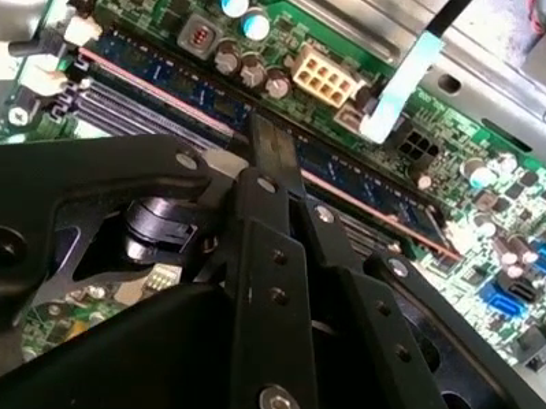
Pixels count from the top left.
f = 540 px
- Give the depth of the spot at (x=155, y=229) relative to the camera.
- 4 in
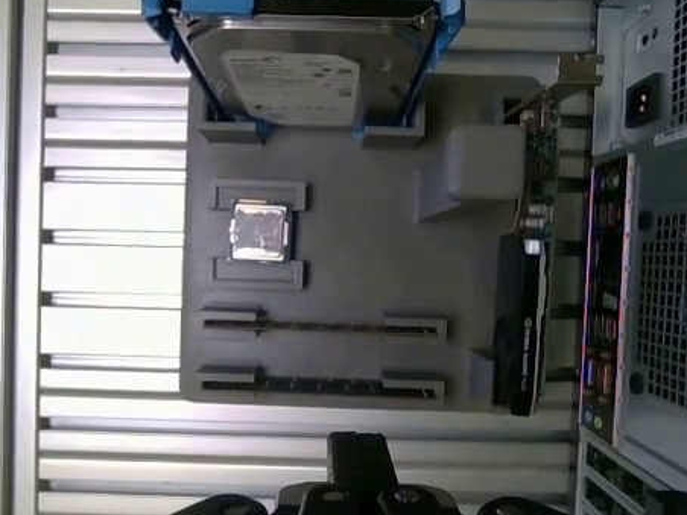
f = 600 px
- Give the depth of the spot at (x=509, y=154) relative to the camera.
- 9 in
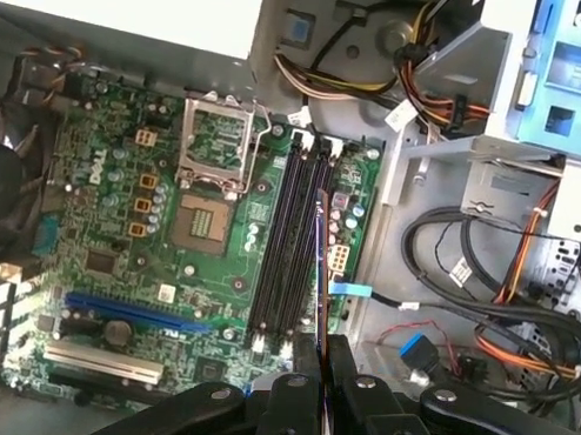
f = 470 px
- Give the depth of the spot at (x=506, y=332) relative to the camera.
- 12 in
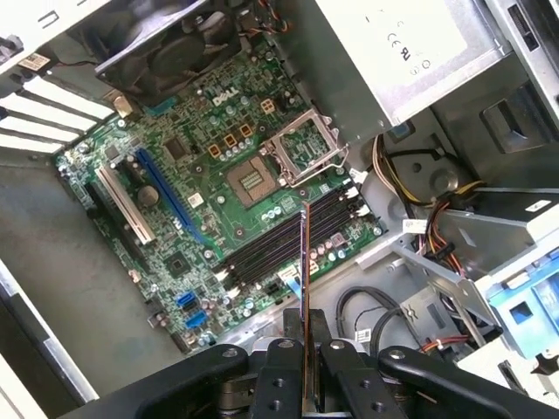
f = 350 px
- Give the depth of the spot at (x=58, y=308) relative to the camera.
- 10 in
